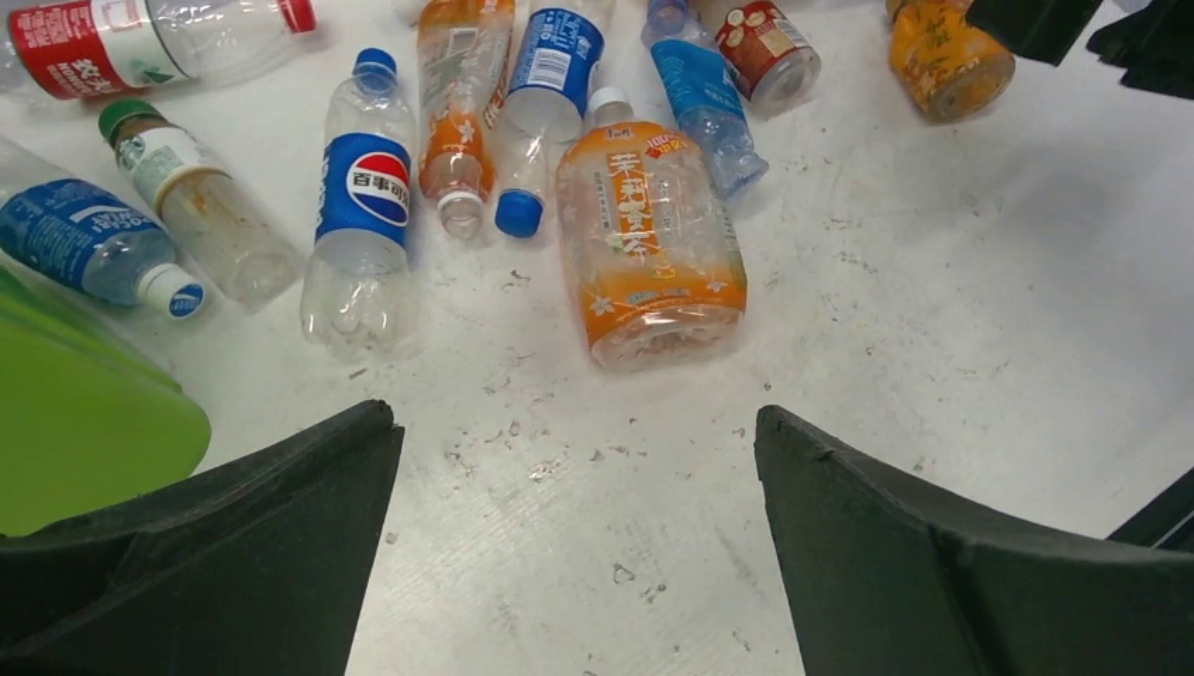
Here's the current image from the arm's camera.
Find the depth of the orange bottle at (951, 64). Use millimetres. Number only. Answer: 441
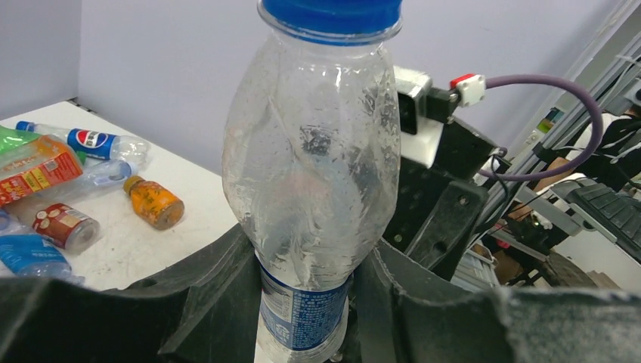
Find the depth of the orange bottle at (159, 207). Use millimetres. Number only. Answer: 582
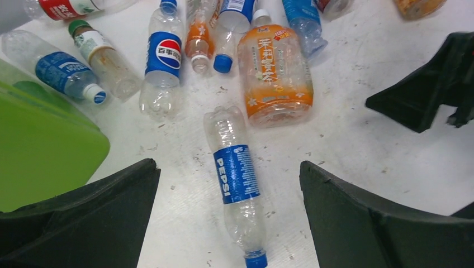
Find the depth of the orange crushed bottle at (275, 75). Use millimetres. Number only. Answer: 357
